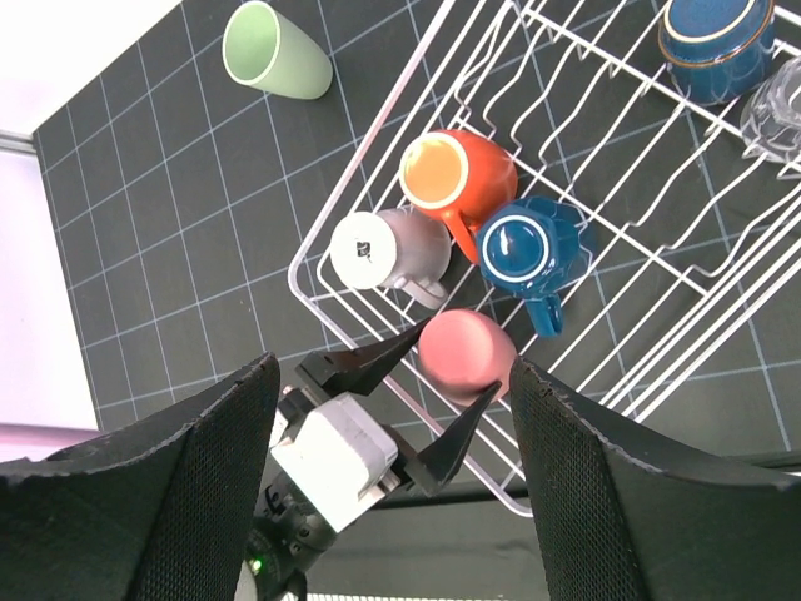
Query: In the camera's view, which direction should the gripper travel to reach the blue mug near [716, 43], right or left?
Result: right
Query: If this photo were rotated a quarter turn counterclockwise, would the orange mug near [457, 174] end up above or below the blue mug near [716, 43]?
Result: below
Query: Which of the orange mug near [457, 174] or the pink cup near [468, 353] sits with a smaller gap to the image's lower border?
Result: the pink cup
